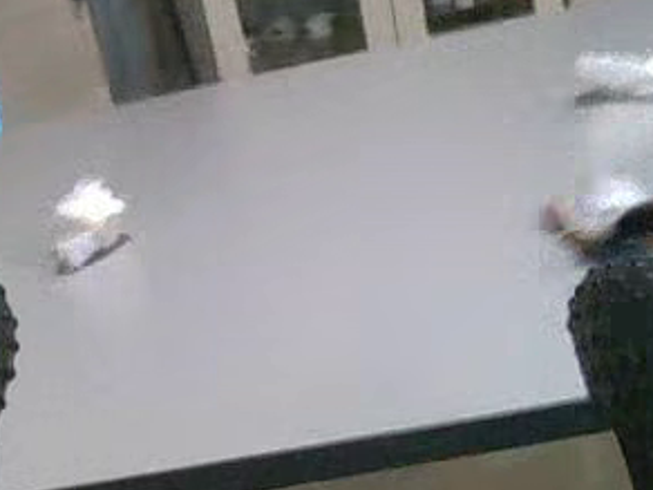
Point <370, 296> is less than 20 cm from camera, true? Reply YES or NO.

NO

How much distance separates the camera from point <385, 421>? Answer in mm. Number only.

302

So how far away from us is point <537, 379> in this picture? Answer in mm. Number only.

306

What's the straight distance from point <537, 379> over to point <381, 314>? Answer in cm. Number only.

8.1

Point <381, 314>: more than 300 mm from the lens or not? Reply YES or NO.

YES

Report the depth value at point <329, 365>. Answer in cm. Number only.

34.0

